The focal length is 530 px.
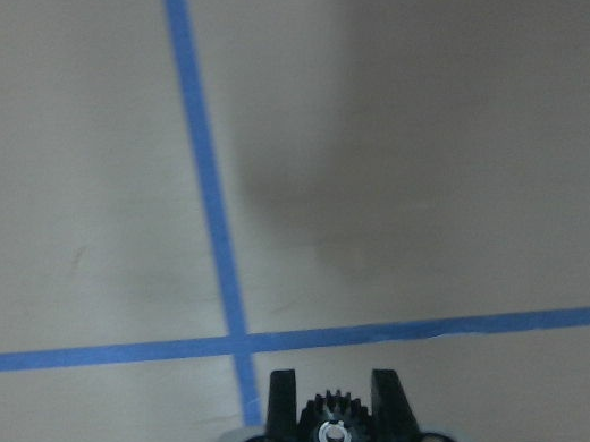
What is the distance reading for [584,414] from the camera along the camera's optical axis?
0.272 m

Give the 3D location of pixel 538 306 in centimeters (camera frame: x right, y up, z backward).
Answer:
(11.9, -4.2, -25.9)

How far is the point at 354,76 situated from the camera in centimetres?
23.3

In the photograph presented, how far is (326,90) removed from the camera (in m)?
0.235

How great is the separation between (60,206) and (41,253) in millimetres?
25

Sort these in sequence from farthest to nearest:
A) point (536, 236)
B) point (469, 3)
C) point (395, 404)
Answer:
point (536, 236) → point (469, 3) → point (395, 404)

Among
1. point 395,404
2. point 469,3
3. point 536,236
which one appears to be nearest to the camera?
point 395,404

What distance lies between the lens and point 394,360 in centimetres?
26.4

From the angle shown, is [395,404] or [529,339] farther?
[529,339]

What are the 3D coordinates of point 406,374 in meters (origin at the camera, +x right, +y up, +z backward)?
(0.056, -0.077, -0.266)

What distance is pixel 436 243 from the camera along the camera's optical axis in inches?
9.88

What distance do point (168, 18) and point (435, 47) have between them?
0.117m

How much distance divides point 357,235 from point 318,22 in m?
0.098

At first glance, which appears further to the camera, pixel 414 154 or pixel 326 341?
pixel 326 341

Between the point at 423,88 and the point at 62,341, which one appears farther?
the point at 62,341

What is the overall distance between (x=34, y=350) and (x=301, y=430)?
0.607 feet

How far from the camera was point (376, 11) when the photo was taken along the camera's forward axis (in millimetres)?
228

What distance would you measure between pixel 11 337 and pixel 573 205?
0.278 m

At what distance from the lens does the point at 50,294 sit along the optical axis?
0.836 feet

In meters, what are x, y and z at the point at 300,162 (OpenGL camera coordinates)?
(0.002, 0.027, -0.242)

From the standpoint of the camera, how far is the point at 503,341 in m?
0.263

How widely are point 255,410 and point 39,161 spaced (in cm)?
16.1

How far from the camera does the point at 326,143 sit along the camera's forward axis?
0.787ft
